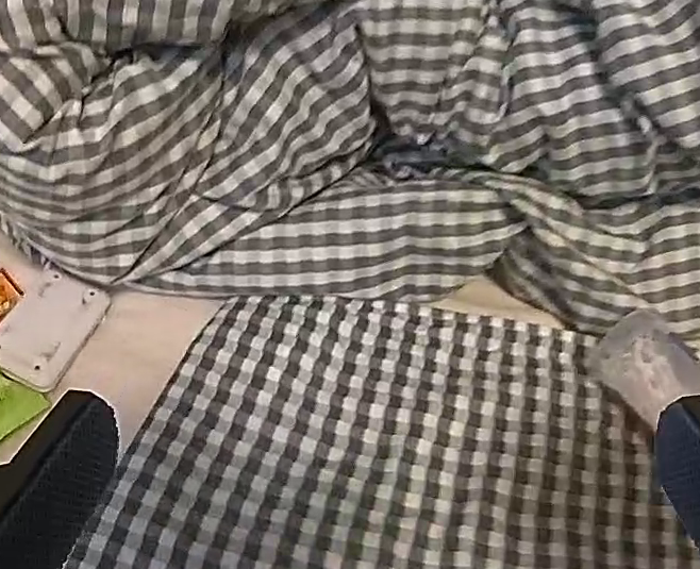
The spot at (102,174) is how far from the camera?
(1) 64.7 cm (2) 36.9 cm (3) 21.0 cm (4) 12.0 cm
(2) 36.9 cm
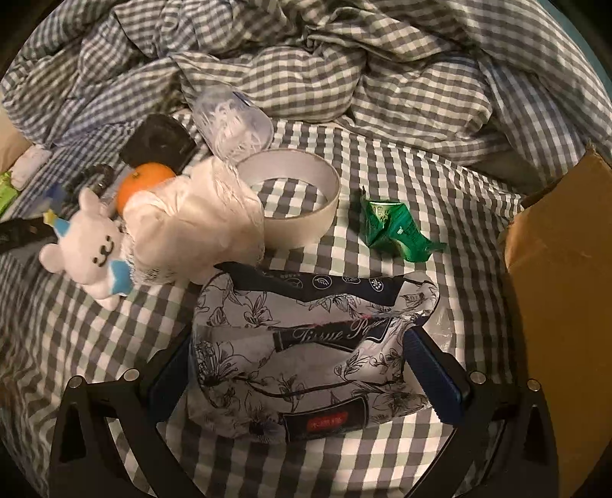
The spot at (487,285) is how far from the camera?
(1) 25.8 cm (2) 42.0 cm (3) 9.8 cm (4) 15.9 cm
(4) 15.9 cm
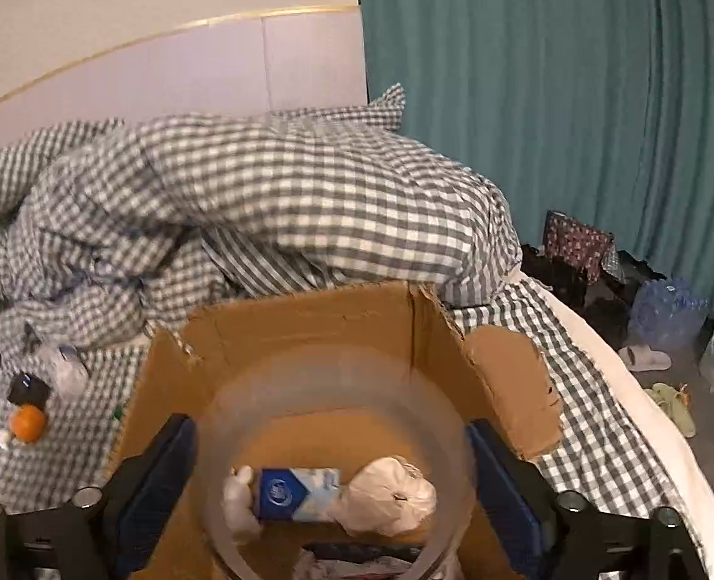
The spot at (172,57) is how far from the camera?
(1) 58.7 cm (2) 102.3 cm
(2) 102.3 cm
